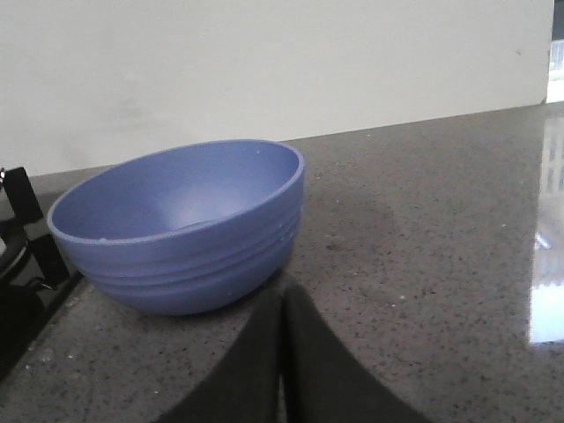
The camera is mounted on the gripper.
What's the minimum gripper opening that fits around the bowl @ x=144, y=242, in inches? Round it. Around 5 in, I'd say.
